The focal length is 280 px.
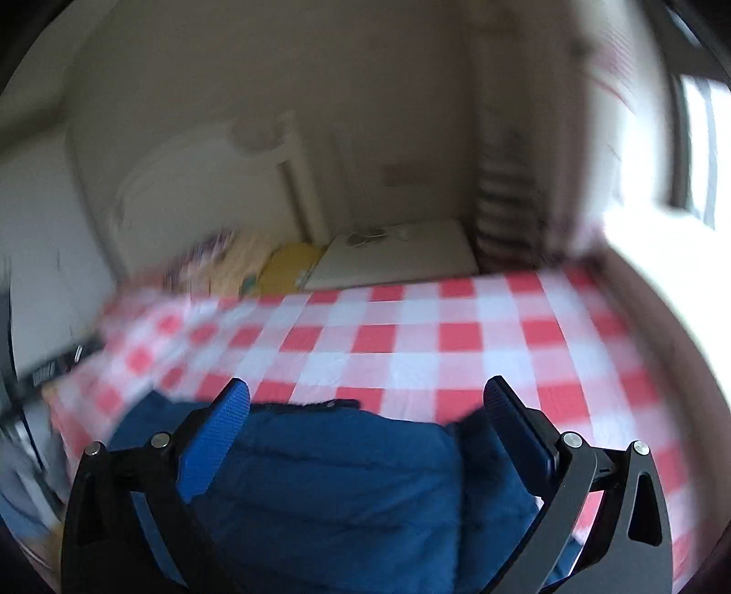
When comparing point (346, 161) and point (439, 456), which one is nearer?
point (439, 456)

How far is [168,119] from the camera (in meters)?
0.908

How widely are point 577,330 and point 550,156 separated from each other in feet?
1.061

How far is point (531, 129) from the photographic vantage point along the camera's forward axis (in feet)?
1.717

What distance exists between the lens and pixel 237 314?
0.505m

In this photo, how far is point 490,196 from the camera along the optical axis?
2.353 ft

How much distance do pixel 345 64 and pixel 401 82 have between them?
0.220 meters

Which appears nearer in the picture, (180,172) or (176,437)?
(176,437)

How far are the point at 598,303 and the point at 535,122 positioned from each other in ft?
1.437

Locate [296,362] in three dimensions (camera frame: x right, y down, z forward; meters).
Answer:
(-0.094, 0.081, 0.372)

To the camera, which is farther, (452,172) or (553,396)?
(452,172)

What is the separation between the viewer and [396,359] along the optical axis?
34.1 centimetres

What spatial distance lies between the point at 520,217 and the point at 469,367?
1.866ft

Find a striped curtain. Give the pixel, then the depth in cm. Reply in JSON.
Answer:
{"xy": [506, 202], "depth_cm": 68.1}

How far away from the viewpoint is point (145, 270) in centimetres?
141.3

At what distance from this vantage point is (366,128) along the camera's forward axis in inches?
35.51

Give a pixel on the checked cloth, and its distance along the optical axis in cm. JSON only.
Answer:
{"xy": [434, 339], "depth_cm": 35.5}

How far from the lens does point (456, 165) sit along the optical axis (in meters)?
0.931

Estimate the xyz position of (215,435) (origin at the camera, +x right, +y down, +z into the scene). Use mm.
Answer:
(-51, 44, 78)
